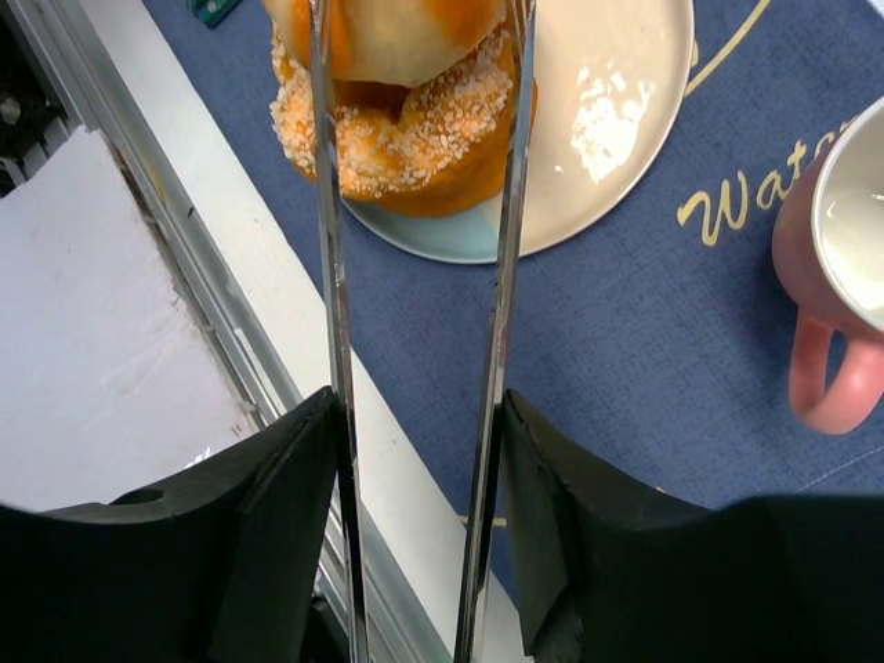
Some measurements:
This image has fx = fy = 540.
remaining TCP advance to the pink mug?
4.0 inches
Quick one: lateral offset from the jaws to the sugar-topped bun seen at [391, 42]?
0.4 inches to the left
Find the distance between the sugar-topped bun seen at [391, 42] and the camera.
6.9 inches
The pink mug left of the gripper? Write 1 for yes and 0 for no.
0
